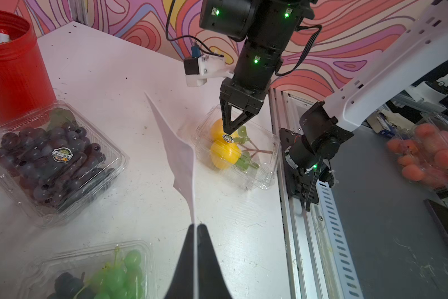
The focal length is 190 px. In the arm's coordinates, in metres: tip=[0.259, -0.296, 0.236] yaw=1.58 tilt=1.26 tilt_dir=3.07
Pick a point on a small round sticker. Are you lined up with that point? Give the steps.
Small round sticker: pixel (61, 154)
Going straight down, the gripper lands at: (153, 293)
Gap right in the image ≈ -0.160 m
Gap up in the image ≈ 0.135 m
Image right, in the arm's axes = (cos(yaw), sin(yaw)) = (cos(1.58), sin(1.58)) = (-0.009, 1.000)
Image up, in the arm's axes = (-sin(yaw), cos(yaw)) = (-1.000, -0.009)
Move = gap right · image right + gap up · image up = -0.160 · (-0.009, 1.000) + 0.135 · (-1.000, -0.009) = (-0.134, -0.161) m
Target = tip + move = (0.259, -0.296) + (-0.134, -0.161) = (0.125, -0.457) m
Distance to move = √((-0.134)² + (-0.161)²) = 0.209 m
Lined up (within 0.02 m)? 0.209 ≥ 0.02, so no
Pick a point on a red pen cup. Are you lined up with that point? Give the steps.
Red pen cup: pixel (3, 74)
Going straight down, the gripper lands at: (153, 293)
Gap right in the image ≈ -0.267 m
Gap up in the image ≈ 0.217 m
Image right, in the arm's axes = (cos(yaw), sin(yaw)) = (cos(1.58), sin(1.58)) = (-0.009, 1.000)
Image up, in the arm's axes = (-sin(yaw), cos(yaw)) = (-1.000, -0.009)
Move = gap right · image right + gap up · image up = -0.267 · (-0.009, 1.000) + 0.217 · (-1.000, -0.009) = (-0.215, -0.269) m
Target = tip + move = (0.259, -0.296) + (-0.215, -0.269) = (0.044, -0.565) m
Distance to move = √((-0.215)² + (-0.269)²) = 0.344 m
Lined up (within 0.02 m)? 0.344 ≥ 0.02, so no
